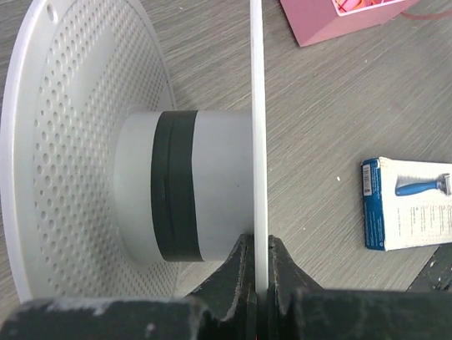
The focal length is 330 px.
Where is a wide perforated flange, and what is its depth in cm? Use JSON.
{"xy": [87, 66], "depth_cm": 12.2}
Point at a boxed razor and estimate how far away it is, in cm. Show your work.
Position in the image: (418, 205)
Opposite edges: (416, 162), (420, 245)
Apparent size = √((420 - 416)² + (245 - 162)²) = 83 px
Real size ≈ 10.9 cm
Depth = focal length × real size / apparent size = 330 × 10.9 / 83 = 43.3 cm
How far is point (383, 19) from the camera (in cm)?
43.7
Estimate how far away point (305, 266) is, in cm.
37.5
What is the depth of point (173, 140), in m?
0.149
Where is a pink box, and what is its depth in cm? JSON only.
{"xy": [315, 20], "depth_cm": 35.0}
